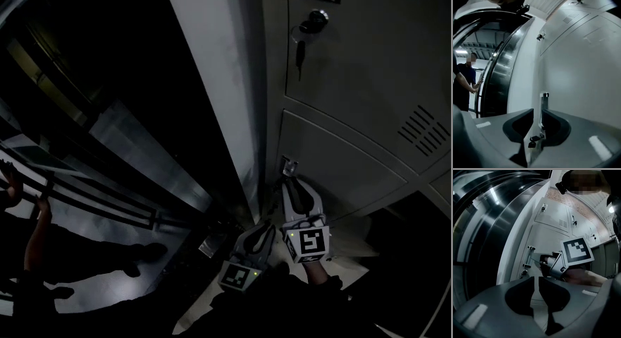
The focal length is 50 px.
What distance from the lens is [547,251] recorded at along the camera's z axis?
286 millimetres

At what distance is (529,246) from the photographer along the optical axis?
0.27m

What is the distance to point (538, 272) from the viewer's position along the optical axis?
10.43 inches

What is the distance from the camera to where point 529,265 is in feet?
0.84

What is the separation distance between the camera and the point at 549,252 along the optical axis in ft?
0.94

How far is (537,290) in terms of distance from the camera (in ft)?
0.80

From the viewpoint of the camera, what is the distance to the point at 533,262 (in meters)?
0.27

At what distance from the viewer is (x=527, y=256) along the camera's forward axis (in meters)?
0.26

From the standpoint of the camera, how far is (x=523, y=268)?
0.26 meters
